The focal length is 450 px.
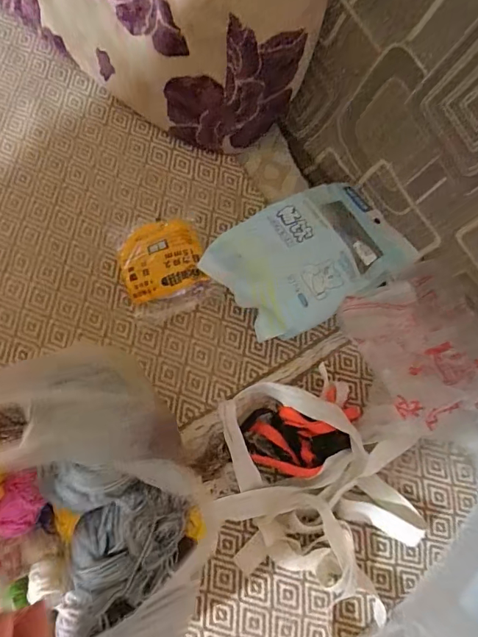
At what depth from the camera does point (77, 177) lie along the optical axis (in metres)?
0.608

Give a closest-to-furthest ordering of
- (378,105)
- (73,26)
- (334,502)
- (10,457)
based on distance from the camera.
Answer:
(10,457) < (334,502) < (378,105) < (73,26)

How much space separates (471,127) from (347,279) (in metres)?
0.197

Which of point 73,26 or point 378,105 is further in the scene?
point 73,26

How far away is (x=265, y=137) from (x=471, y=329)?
375 millimetres

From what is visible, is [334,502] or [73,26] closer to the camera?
[334,502]

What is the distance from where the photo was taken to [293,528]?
19.00 inches

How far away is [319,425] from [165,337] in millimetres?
215

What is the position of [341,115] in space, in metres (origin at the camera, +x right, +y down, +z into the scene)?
(0.133, -0.262, 0.577)

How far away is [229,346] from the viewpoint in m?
0.558

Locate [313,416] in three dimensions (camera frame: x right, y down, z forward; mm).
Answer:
(82, 108, 488)

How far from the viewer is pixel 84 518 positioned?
1.222ft

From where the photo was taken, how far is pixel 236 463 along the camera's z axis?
0.500 m

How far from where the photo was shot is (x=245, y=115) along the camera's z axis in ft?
1.873

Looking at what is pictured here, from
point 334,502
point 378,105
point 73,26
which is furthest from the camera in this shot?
point 73,26

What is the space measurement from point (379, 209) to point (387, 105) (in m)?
0.124

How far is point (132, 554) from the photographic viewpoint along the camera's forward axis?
356 mm

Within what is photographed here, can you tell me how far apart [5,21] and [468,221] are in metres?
0.704

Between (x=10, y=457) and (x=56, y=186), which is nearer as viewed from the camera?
(x=10, y=457)

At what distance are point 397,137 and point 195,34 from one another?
0.863ft

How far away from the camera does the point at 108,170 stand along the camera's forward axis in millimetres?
613

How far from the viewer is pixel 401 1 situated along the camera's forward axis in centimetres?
46.4

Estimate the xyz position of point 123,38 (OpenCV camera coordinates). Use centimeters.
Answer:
(-14.4, -34.8, 55.4)
